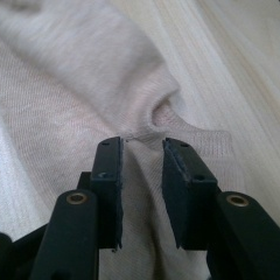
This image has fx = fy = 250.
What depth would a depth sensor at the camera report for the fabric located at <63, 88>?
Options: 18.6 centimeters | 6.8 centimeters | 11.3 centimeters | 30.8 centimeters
11.3 centimeters
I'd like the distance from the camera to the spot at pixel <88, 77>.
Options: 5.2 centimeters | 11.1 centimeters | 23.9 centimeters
11.1 centimeters
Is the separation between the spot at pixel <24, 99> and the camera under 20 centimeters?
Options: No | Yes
Yes
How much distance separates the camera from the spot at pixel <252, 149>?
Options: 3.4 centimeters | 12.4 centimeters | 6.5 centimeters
12.4 centimeters
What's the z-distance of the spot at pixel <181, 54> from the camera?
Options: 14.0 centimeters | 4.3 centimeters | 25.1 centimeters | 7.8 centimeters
14.0 centimeters
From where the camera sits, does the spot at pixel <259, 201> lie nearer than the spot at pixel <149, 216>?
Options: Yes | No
No
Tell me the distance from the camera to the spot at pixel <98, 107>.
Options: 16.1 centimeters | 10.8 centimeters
10.8 centimeters
